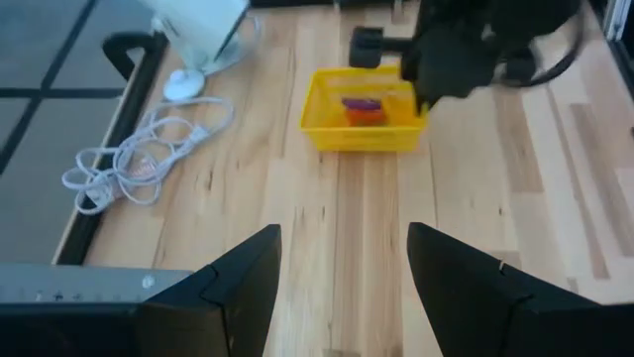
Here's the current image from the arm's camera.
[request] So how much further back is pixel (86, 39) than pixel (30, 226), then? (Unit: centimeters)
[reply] 54
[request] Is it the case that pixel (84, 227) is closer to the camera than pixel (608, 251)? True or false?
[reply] False
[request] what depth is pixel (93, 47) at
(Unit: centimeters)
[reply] 194
